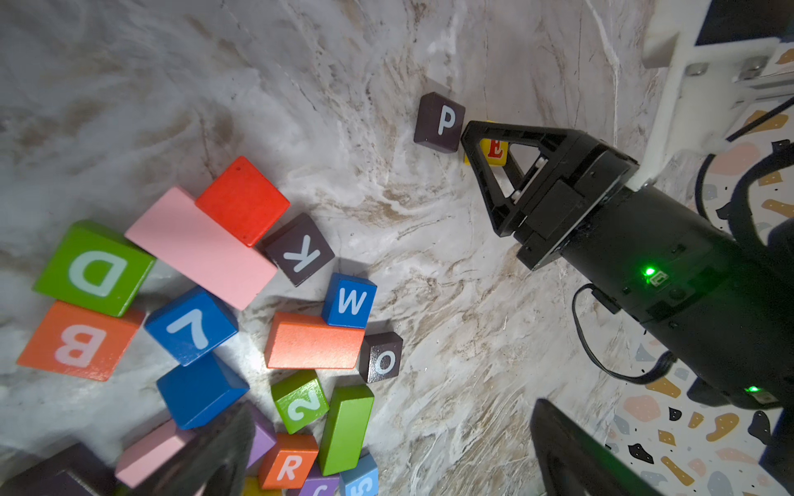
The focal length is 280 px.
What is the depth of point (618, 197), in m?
0.148
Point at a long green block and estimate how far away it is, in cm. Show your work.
Position in the image: (354, 398)
Endpoints: (325, 425), (365, 435)
Size in pixels = √((365 - 325)² + (435 - 425)²) = 41 px
Actual size ≈ 3.2 cm
Distance from the camera = focal length × actual size / size in pixels = 280 × 3.2 / 41 = 21.9 cm
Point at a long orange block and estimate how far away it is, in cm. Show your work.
Position in the image: (304, 343)
Endpoints: (268, 339), (359, 349)
Size in pixels = √((359 - 268)² + (349 - 339)²) = 92 px
Actual size ≈ 6.0 cm
Distance from the camera = focal length × actual size / size in pixels = 280 × 6.0 / 92 = 18.3 cm
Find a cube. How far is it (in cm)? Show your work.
Position in the image: (299, 397)
Endpoints: (289, 376), (311, 422)
Size in pixels = √((311 - 289)² + (422 - 376)²) = 51 px
Actual size ≈ 3.3 cm
Distance from the camera = focal length × actual size / size in pixels = 280 × 3.3 / 51 = 18.1 cm
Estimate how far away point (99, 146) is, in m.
0.121
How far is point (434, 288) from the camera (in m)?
0.242
